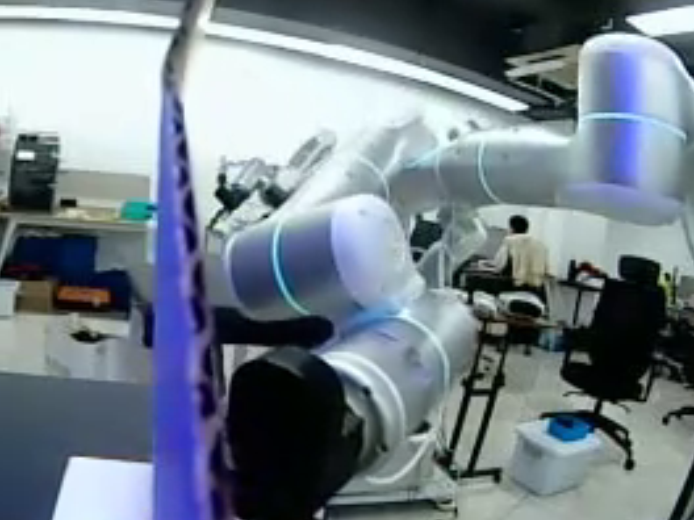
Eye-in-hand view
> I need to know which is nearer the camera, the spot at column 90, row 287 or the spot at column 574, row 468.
spot at column 574, row 468
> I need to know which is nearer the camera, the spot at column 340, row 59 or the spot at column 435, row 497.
spot at column 435, row 497
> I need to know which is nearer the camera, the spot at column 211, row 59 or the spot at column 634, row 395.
spot at column 634, row 395
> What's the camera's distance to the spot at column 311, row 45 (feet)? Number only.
16.4
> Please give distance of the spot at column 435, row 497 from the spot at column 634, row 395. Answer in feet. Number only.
5.8
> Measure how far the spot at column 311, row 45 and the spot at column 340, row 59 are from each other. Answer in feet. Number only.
1.1
